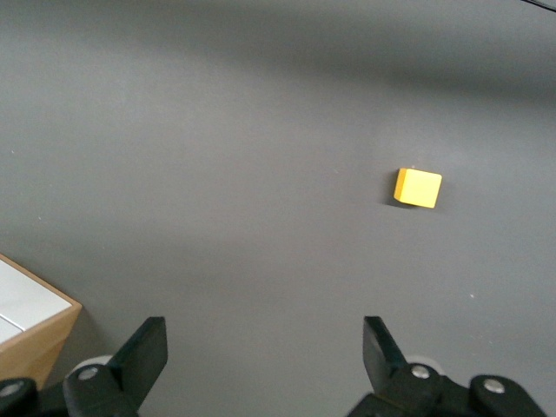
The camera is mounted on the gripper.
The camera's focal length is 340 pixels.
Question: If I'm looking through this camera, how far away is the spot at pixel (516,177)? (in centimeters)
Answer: About 51.7 centimeters

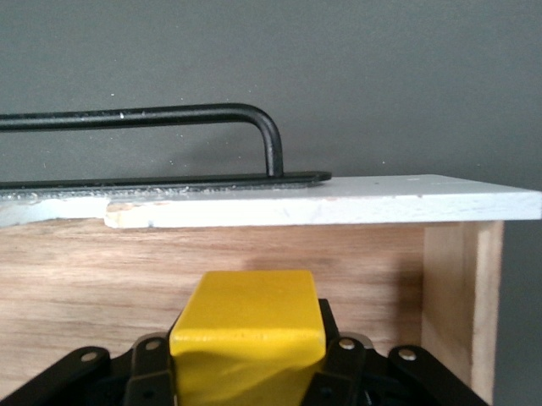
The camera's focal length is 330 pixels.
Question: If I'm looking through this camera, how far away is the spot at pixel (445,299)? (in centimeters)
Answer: About 15.8 centimeters

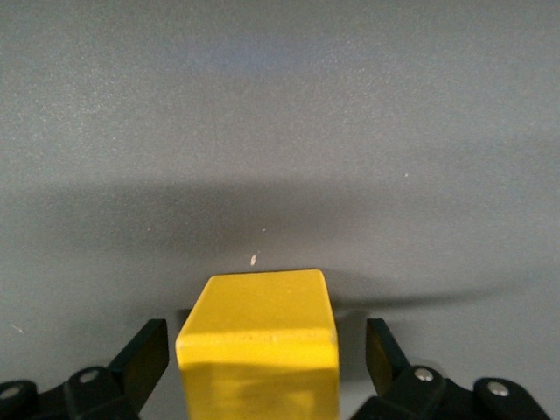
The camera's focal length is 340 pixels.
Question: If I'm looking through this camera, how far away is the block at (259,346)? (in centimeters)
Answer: About 9.9 centimeters

